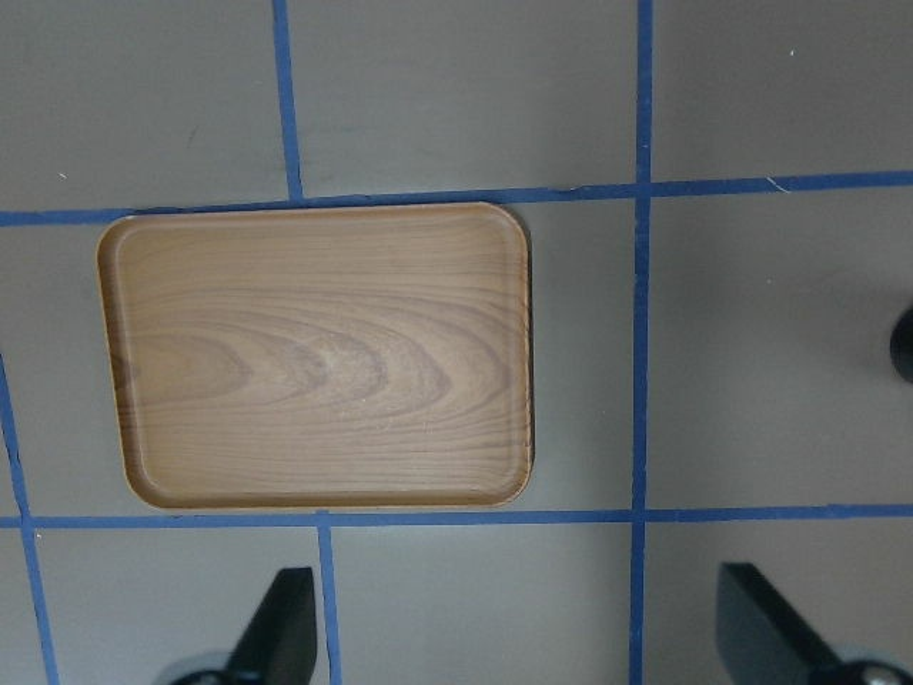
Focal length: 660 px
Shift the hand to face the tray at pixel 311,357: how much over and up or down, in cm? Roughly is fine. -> 13 to the left and 1 up
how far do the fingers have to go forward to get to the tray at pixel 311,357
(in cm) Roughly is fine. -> 33
